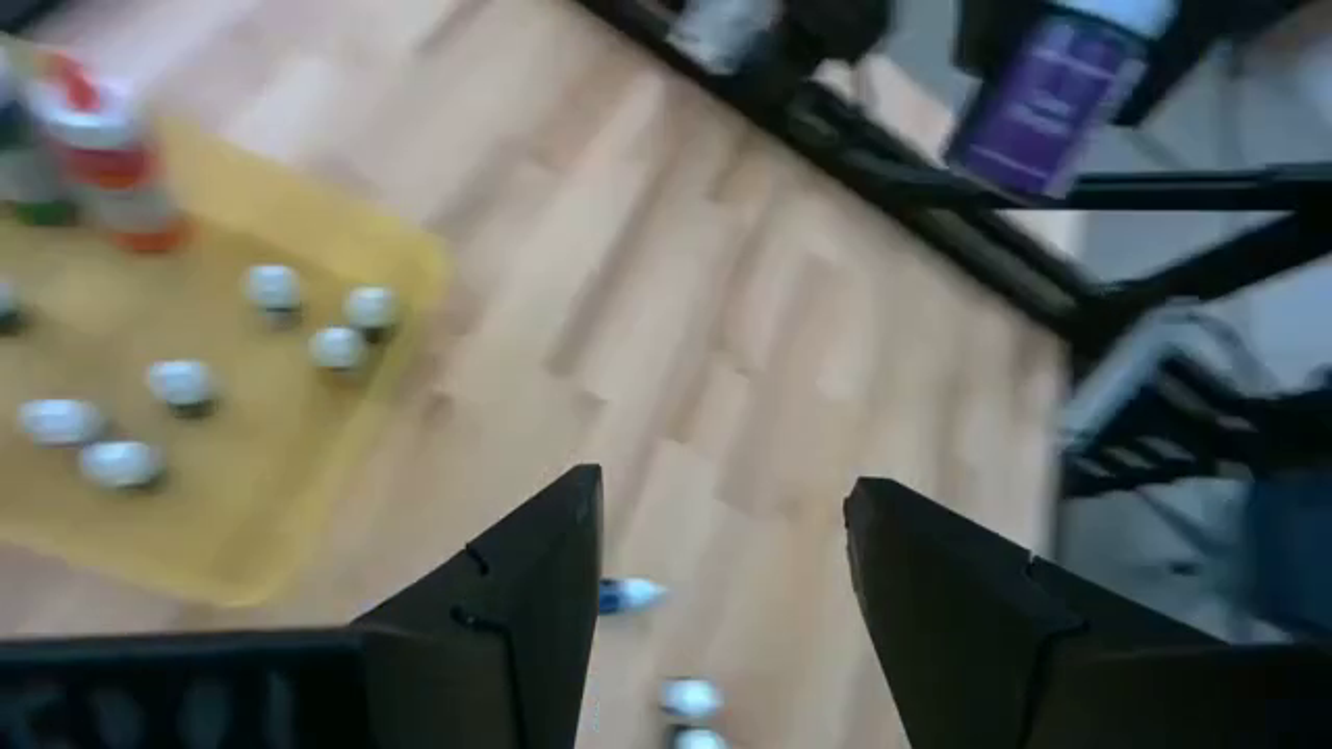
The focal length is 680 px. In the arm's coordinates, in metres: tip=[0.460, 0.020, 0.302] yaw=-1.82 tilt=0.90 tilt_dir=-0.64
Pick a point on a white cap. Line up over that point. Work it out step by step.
White cap: pixel (117, 465)
Where the gripper would land: (457, 644)
Offset right in the image ≈ -0.151 m
Offset up in the image ≈ 0.060 m
Image right, in the arm's axes = (cos(yaw), sin(yaw)) = (cos(-1.82), sin(-1.82)) = (-0.247, -0.969)
Image up, in the arm's axes = (-sin(yaw), cos(yaw)) = (0.969, -0.247)
Move = offset right × image right + offset up × image up = -0.151 × (-0.247, -0.969) + 0.060 × (0.969, -0.247) = (0.095, 0.131) m
Goal = tip + move = (0.460, 0.020) + (0.095, 0.131) = (0.555, 0.151) m
Distance to move = √(0.095² + 0.131²) = 0.162 m
Lined up before the move (within 0.02 m)? 0.162 ≥ 0.02, so no
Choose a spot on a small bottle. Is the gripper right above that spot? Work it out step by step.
Small bottle: pixel (86, 111)
Where the gripper would land: (457, 644)
Offset right in the image ≈ -0.181 m
Offset up in the image ≈ 0.178 m
Image right, in the arm's axes = (cos(yaw), sin(yaw)) = (cos(-1.82), sin(-1.82)) = (-0.247, -0.969)
Image up, in the arm's axes = (-sin(yaw), cos(yaw)) = (0.969, -0.247)
Move = offset right × image right + offset up × image up = -0.181 × (-0.247, -0.969) + 0.178 × (0.969, -0.247) = (0.217, 0.131) m
Goal = tip + move = (0.460, 0.020) + (0.217, 0.131) = (0.677, 0.151) m
Distance to move = √(0.217² + 0.131²) = 0.253 m
Lined up (within 0.02 m)? 0.253 ≥ 0.02, so no
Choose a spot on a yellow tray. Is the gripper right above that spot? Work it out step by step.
Yellow tray: pixel (205, 539)
Where the gripper would land: (457, 644)
Offset right in the image ≈ -0.121 m
Offset up in the image ≈ 0.041 m
Image right, in the arm's axes = (cos(yaw), sin(yaw)) = (cos(-1.82), sin(-1.82)) = (-0.247, -0.969)
Image up, in the arm's axes = (-sin(yaw), cos(yaw)) = (0.969, -0.247)
Move = offset right × image right + offset up × image up = -0.121 × (-0.247, -0.969) + 0.041 × (0.969, -0.247) = (0.070, 0.107) m
Goal = tip + move = (0.460, 0.020) + (0.070, 0.107) = (0.530, 0.127) m
Distance to move = √(0.070² + 0.107²) = 0.128 m
Lined up (within 0.02 m)? 0.128 ≥ 0.02, so no
